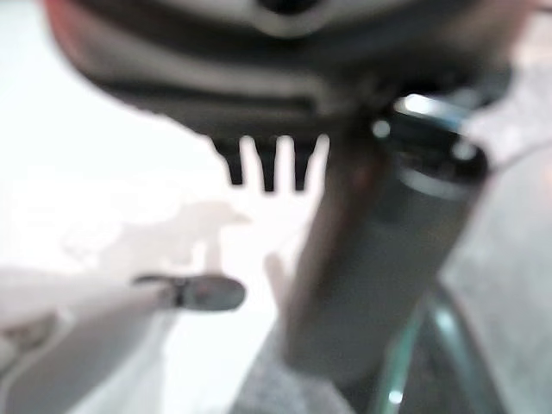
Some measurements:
Query: Is point [479, 365] or point [329, 182] the nearer one?
Result: In the depth comparison of point [479, 365] and point [329, 182], the closer one is point [329, 182].
Query: What distance is point [429, 65] from the camera at? Measure in inches. Roughly is fine.
Result: In camera coordinates, point [429, 65] has a depth of 2 inches.
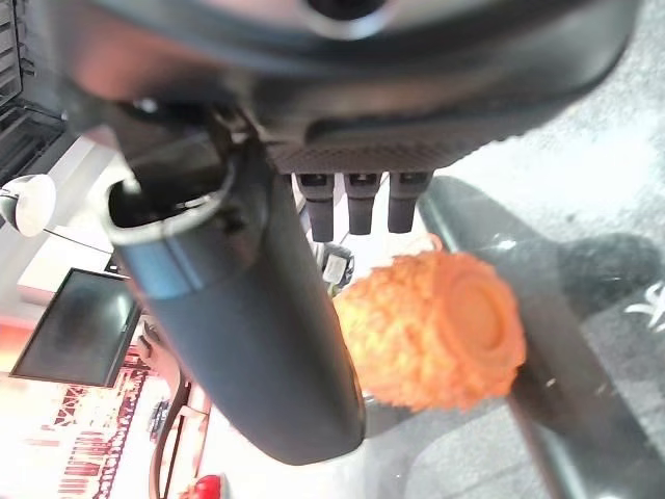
Query: What distance is point [549, 456] from the camera at? Measure in inches. Roughly is fine.
Result: In camera coordinates, point [549, 456] has a depth of 5 inches.
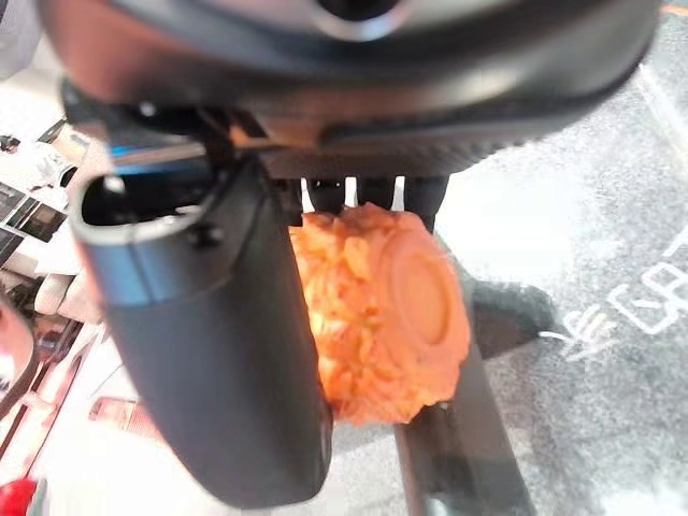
Query: What distance is point [421, 377] from the camera at? Measure in inches. Roughly is fine.
Result: In camera coordinates, point [421, 377] has a depth of 4 inches.
